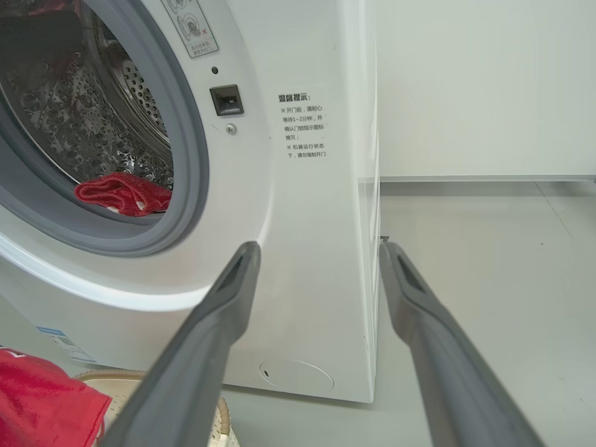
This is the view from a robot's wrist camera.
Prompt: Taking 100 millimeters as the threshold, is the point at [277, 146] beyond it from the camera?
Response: Yes

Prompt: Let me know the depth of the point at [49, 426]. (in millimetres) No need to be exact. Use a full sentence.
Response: The point at [49, 426] sits 214 millimeters from the camera.

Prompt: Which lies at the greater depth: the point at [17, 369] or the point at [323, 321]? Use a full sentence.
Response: Of the point at [17, 369] and the point at [323, 321], the more remote from the camera is the point at [323, 321].

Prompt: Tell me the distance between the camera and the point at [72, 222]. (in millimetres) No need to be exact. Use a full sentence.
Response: Seen from the camera, the point at [72, 222] lies at a depth of 373 millimeters.

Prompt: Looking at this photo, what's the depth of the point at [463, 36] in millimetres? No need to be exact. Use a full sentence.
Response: In this image, the depth of the point at [463, 36] is roughly 612 millimeters.

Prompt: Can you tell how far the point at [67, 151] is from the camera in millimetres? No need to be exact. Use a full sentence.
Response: The point at [67, 151] appears at a camera distance of 463 millimeters.

